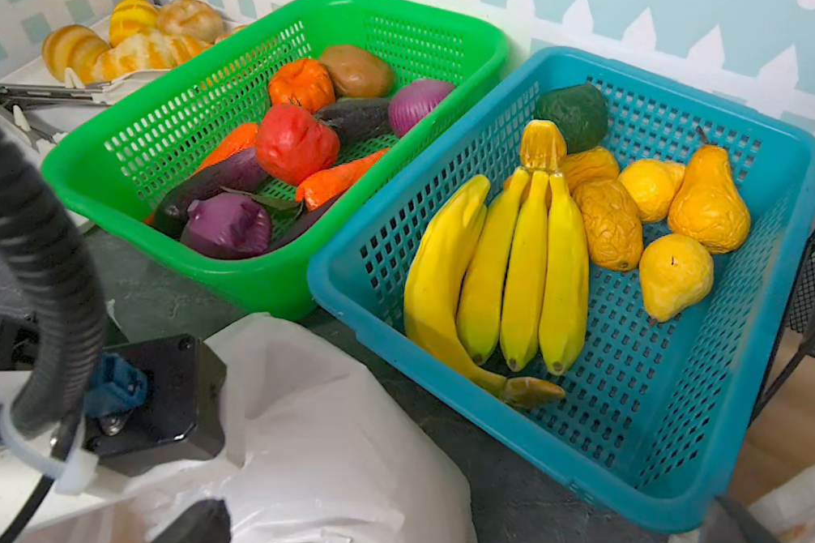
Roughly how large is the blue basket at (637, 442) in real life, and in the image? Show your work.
Actual size ≈ 26.5 cm
Opposite edges: (379, 192), (771, 347)
Apparent size = √((771 − 379)² + (347 − 192)²) = 422 px
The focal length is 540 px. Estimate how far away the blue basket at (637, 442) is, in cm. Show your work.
Depth = focal length × actual size / apparent size = 540 × 26.5 / 422 = 33.9 cm
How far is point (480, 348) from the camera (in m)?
0.377
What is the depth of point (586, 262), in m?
0.445
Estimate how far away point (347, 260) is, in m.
0.364
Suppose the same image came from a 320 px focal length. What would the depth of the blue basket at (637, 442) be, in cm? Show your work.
Depth = focal length × actual size / apparent size = 320 × 26.5 / 422 = 20.1 cm
